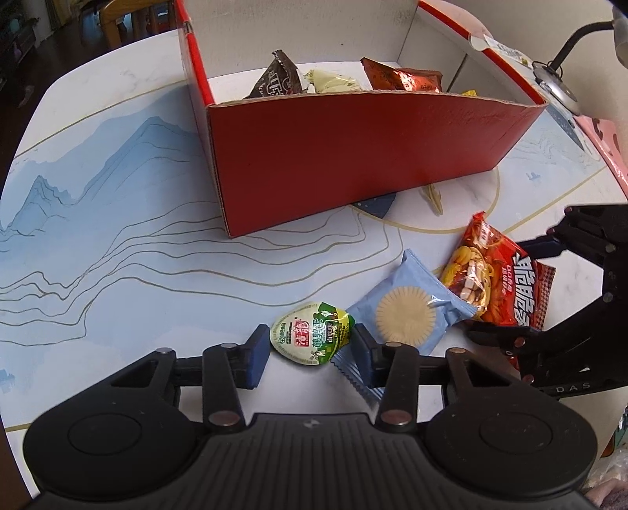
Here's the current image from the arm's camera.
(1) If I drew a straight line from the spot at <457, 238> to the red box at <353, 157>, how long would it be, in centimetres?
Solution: 12.3
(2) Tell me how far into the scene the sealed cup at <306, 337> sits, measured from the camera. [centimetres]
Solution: 15.6
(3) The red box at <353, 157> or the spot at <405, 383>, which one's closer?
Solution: spot at <405, 383>
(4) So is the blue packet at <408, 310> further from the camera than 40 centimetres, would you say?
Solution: no
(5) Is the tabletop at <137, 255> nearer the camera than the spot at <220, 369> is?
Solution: no
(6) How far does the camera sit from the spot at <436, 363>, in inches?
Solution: 3.7
